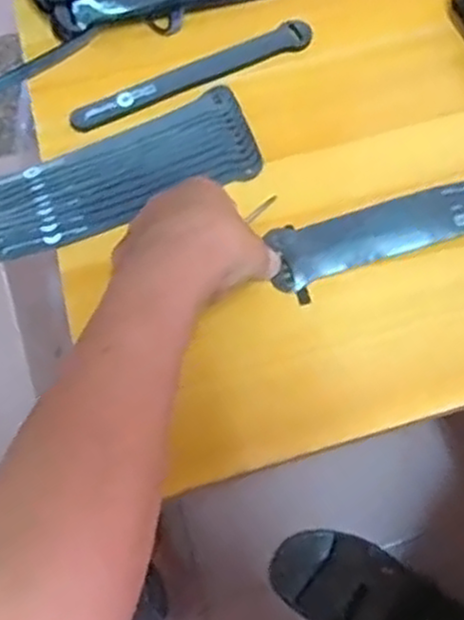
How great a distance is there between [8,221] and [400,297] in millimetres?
280

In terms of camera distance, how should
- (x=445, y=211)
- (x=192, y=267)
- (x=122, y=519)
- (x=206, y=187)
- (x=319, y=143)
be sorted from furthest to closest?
(x=319, y=143)
(x=445, y=211)
(x=206, y=187)
(x=192, y=267)
(x=122, y=519)

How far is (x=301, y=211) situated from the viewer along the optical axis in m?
0.536

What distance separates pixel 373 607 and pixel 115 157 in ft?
1.954

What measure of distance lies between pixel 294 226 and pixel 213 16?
214 millimetres

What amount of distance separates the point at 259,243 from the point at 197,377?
0.096 metres

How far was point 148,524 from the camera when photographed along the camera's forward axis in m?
0.324

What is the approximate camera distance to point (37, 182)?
560 mm

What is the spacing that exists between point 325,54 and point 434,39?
0.094 m

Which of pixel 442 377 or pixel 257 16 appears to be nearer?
pixel 442 377

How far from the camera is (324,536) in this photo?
0.891 metres

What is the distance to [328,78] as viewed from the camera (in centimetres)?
61.4

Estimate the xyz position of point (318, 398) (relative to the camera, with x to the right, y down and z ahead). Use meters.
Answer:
(0.057, 0.057, 0.496)

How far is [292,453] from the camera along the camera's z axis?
0.479 meters

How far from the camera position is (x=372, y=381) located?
50.0 centimetres

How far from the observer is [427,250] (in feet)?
1.691

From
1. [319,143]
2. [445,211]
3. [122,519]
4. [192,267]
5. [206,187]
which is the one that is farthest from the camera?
[319,143]

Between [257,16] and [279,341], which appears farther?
[257,16]

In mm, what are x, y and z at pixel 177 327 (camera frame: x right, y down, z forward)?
(-27, 8, 387)

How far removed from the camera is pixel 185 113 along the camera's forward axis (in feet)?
1.864

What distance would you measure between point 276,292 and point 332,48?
0.238 metres

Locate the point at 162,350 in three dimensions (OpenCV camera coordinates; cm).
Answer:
(-3.3, 1.9, 37.4)

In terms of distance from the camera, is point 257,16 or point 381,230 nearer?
point 381,230
